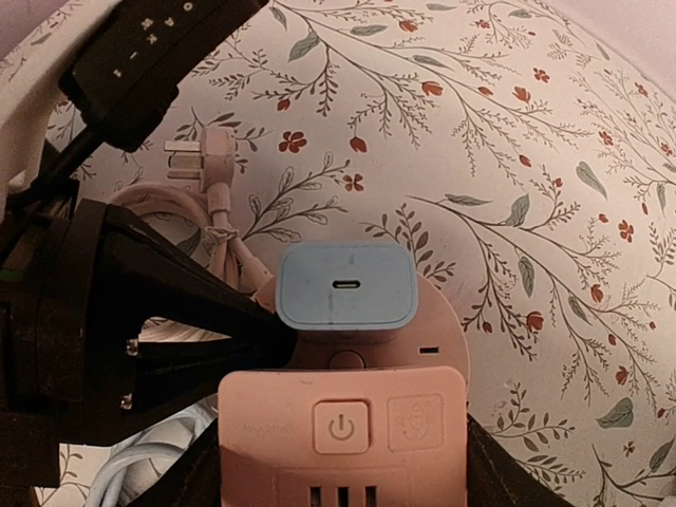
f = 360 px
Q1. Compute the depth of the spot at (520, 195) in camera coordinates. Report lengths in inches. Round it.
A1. 8 in

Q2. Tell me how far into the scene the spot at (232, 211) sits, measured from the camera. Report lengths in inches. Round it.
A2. 8 in

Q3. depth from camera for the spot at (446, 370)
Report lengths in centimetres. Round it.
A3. 8 cm

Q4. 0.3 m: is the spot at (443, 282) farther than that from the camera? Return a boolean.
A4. false

